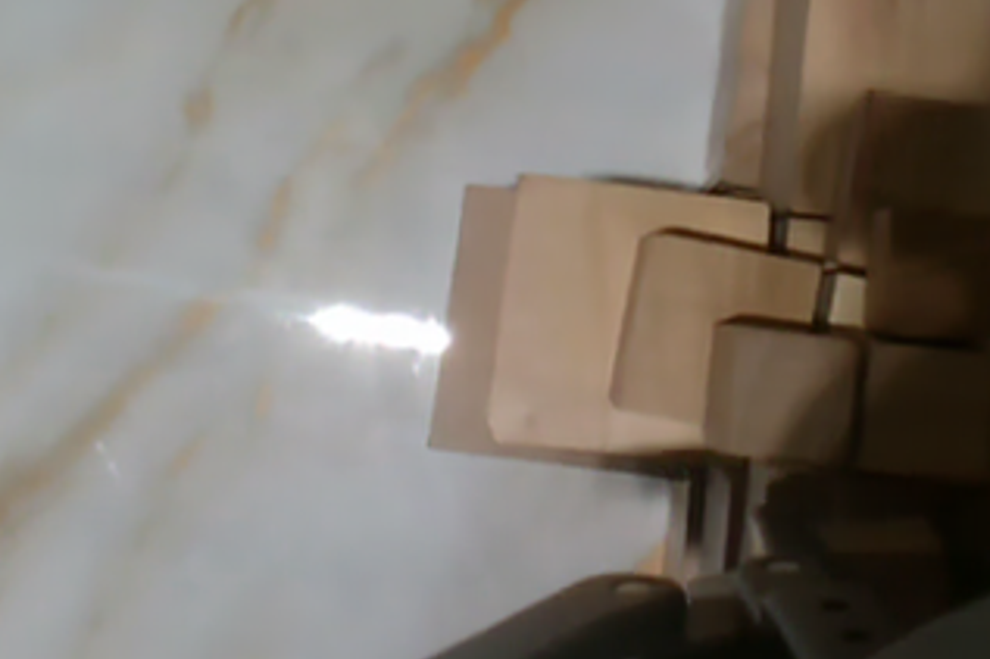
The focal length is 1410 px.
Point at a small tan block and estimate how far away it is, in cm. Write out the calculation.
Pixel: (782, 366)
Edges: (710, 386), (853, 401)
Apparent size = √((853 - 710)² + (401 - 386)²) = 144 px
Real size ≈ 2.2 cm
Depth = focal length · real size / apparent size = 1410 · 2.2 / 144 = 21.5 cm
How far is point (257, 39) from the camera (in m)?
0.368
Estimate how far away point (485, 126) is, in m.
0.369
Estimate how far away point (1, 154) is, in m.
0.364
